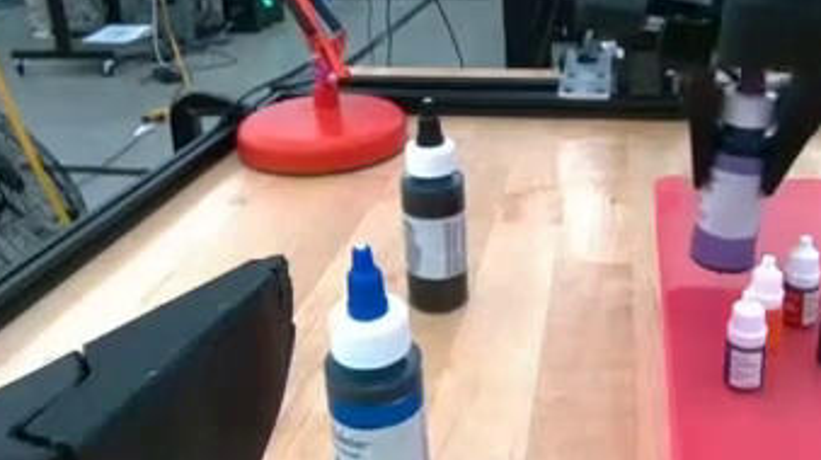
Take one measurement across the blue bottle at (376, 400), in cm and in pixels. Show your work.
Real size ≈ 3.2 cm
Endpoints: (330, 405), (422, 397)
Size in pixels = √((422 - 330)² + (405 - 397)²) = 92 px
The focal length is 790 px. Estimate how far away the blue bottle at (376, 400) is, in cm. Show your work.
Depth = focal length × real size / size in pixels = 790 × 3.2 / 92 = 27.5 cm
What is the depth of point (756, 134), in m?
0.388
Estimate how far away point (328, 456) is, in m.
0.344
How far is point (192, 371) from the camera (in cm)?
7.7
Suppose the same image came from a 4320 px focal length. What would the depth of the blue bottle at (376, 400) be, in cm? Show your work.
Depth = focal length × real size / size in pixels = 4320 × 3.2 / 92 = 150.3 cm
